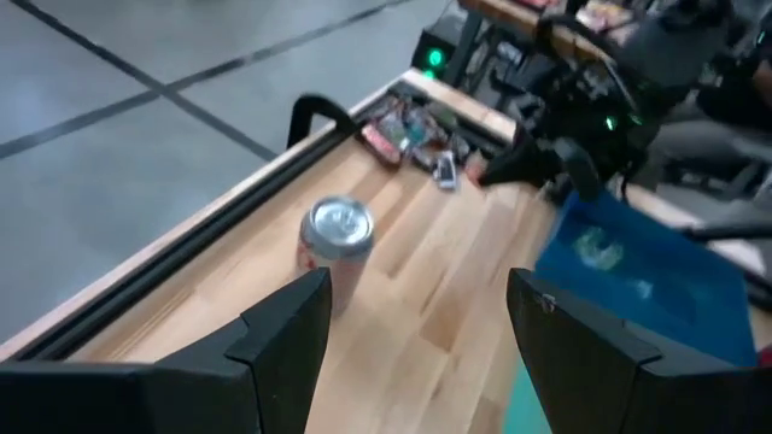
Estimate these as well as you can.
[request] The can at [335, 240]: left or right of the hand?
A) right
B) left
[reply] B
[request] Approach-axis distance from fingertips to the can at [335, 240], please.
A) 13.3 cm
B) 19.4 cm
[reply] B
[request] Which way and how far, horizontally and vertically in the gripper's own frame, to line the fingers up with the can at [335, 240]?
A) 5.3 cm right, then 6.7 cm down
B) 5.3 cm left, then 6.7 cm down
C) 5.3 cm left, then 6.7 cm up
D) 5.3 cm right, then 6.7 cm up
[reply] B
